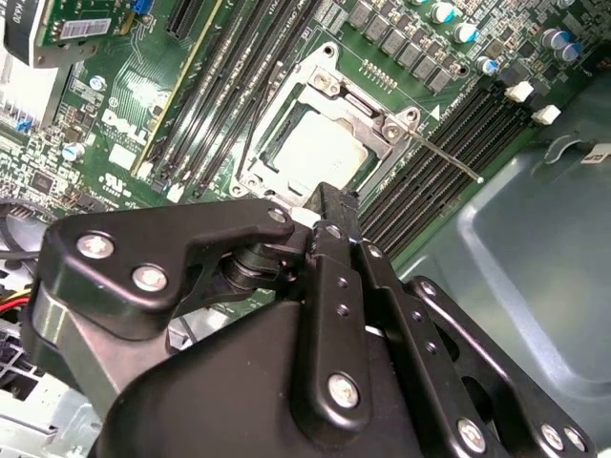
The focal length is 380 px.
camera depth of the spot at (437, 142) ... 0.209 m
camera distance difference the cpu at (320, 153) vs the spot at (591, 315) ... 0.071 m
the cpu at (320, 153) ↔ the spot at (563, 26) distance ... 0.133 m
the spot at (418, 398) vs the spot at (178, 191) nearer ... the spot at (418, 398)
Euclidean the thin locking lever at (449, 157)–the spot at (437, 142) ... 0.011 m
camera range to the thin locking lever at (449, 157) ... 0.212 m
